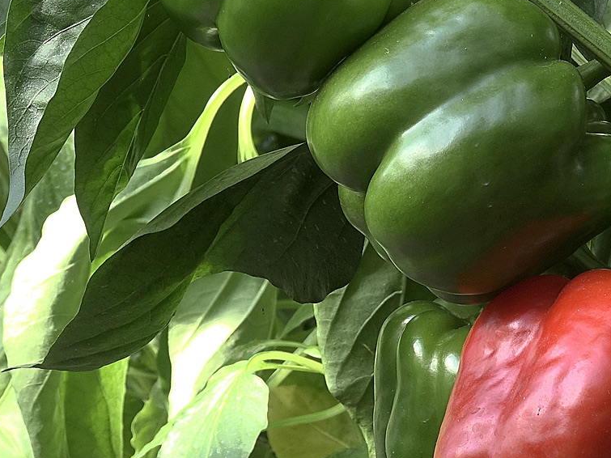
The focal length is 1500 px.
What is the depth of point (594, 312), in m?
0.42
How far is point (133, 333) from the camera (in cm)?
49.4
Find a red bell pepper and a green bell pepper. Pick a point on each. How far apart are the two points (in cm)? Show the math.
Red bell pepper: pixel (594, 443), depth ≈ 40.7 cm
Green bell pepper: pixel (468, 145), depth ≈ 41.5 cm
Offset across the image ≈ 8.9 cm
Depth offset = 41.5 - 40.7 = 0.8 cm
Straight-line distance = √(offset across the image² + depth offset²) = √(8.9² + 0.8²) = 8.9 cm
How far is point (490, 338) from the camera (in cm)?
44.6
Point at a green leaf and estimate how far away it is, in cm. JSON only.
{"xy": [77, 27], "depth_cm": 46.6}
